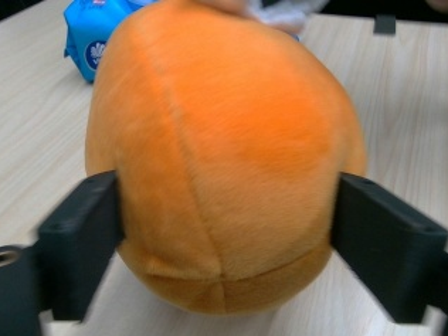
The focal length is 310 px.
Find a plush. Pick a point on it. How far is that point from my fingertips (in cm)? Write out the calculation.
Where the fingertips would meet: at (223, 190), depth ≈ 11.4 cm
Plush: at (224, 132), depth ≈ 7.2 cm
Forward = object depth - fingertip depth = 7.2 - 11.4 = -4.2 cm
Right of the fingertips ≈ -0.3 cm
Down from the fingertips ≈ -1.6 cm
Straight-line distance = sqrt(forward^2 + right^2 + down^2) = sqrt((-4.2)^2 + (-0.3)^2 + (-1.6)^2) = 4.5 cm
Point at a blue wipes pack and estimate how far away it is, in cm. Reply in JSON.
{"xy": [94, 17], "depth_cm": 26.4}
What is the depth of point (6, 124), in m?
0.277
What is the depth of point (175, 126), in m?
0.072
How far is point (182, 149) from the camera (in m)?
0.070
